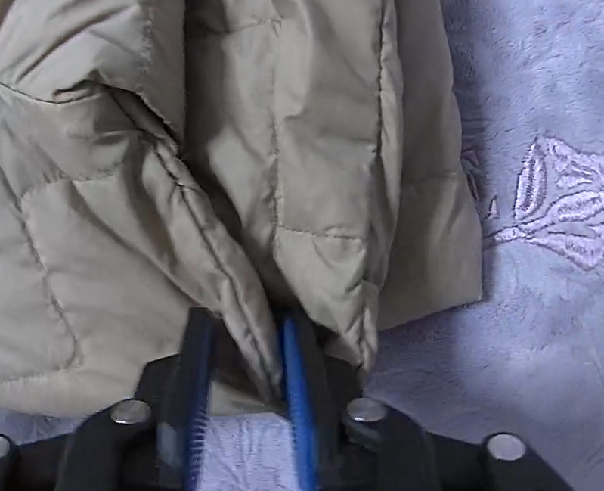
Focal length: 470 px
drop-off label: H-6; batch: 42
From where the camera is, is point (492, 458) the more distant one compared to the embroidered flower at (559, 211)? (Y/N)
N.

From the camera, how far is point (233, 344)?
11 centimetres.

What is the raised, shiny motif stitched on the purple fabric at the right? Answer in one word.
Flower

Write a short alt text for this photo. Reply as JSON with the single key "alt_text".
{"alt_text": "Black gripper with blue pads reaching towards a beige quilted item on a soft lavender cloth"}

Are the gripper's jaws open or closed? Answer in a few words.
Open, with a gap between them

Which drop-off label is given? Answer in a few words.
H-6

